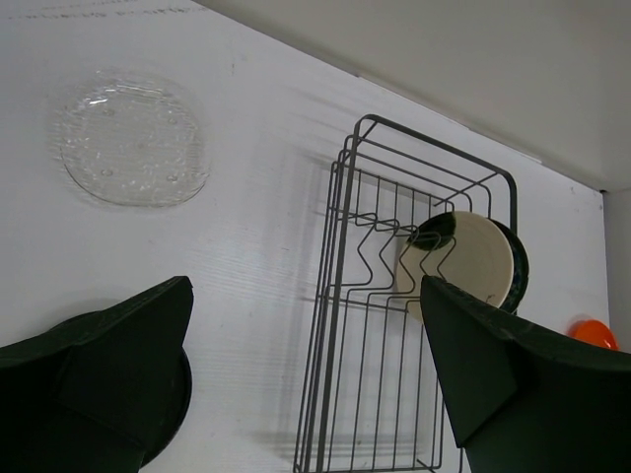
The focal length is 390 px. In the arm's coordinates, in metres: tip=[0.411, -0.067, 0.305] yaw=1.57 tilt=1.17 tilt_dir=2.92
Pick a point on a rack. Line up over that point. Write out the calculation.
Rack: at (373, 416)
Where the gripper would land: (186, 313)
Error right in the image ≈ 0.234 m
Error up in the image ≈ -0.124 m
Image right, in the arm's axes = (cos(yaw), sin(yaw)) = (cos(1.57), sin(1.57)) = (0.001, 1.000)
Image up, in the arm's axes = (-sin(yaw), cos(yaw)) = (-1.000, 0.001)
Move = error right × image right + error up × image up = 0.234 × (0.001, 1.000) + (-0.124) × (-1.000, 0.001) = (0.124, 0.234) m
New position = tip + move = (0.411, -0.067) + (0.124, 0.234) = (0.535, 0.167) m
Distance to move = √(0.124² + 0.234²) = 0.265 m
Lined up before the move (within 0.02 m)? 0.265 ≥ 0.02, so no
